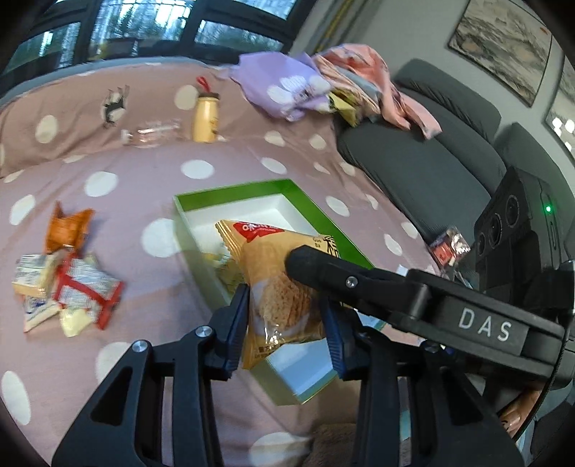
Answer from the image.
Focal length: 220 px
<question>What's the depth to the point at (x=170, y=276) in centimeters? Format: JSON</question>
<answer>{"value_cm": 24.3}</answer>
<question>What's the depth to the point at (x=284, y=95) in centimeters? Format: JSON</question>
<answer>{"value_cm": 52.4}</answer>
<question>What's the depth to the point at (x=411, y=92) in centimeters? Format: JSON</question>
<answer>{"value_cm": 73.5}</answer>
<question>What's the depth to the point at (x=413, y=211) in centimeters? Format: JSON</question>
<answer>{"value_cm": 67.1}</answer>
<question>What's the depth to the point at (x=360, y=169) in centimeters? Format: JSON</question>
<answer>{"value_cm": 78.7}</answer>
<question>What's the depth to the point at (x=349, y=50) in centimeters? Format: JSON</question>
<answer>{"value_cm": 59.4}</answer>
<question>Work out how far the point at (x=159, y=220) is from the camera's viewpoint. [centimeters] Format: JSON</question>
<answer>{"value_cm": 29.1}</answer>
